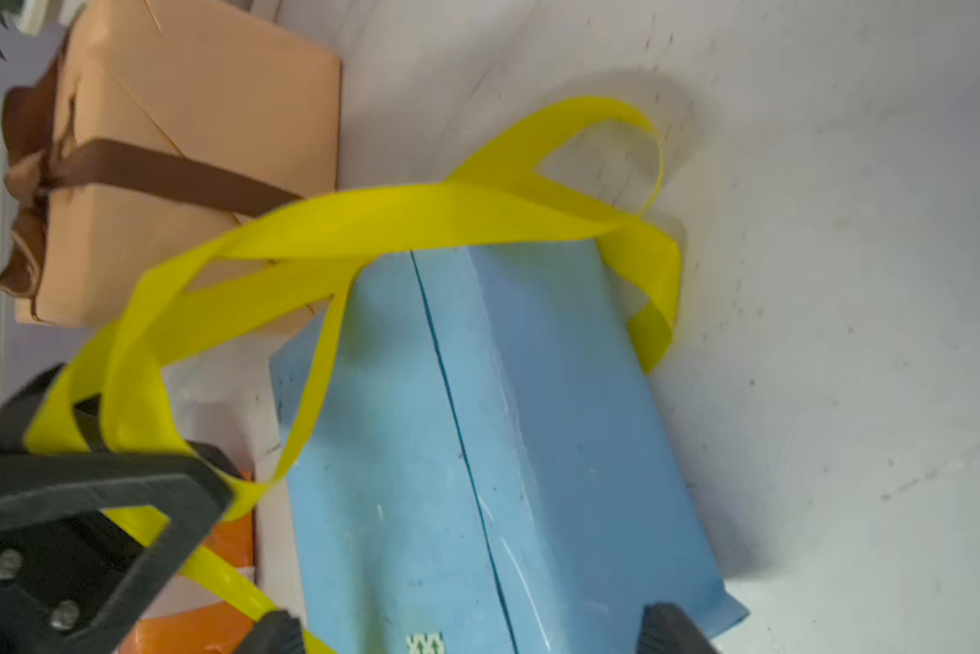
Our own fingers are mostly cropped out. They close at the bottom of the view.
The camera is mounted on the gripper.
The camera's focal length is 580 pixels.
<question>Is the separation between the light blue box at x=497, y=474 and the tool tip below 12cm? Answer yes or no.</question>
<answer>yes</answer>
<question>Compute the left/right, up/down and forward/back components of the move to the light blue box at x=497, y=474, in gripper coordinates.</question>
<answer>0.8cm to the right, 2.1cm down, 6.1cm forward</answer>
